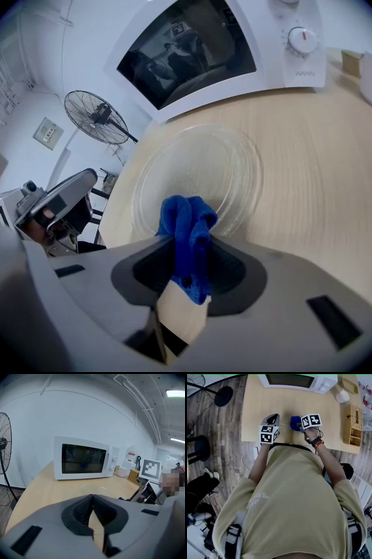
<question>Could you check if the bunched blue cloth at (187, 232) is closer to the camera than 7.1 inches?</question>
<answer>yes</answer>
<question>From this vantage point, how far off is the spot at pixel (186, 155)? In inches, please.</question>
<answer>Estimated at 7.9 inches.</answer>
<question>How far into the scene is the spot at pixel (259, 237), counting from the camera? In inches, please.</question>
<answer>Looks like 3.5 inches.</answer>
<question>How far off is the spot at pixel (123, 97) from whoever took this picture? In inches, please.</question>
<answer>Roughly 43.7 inches.</answer>
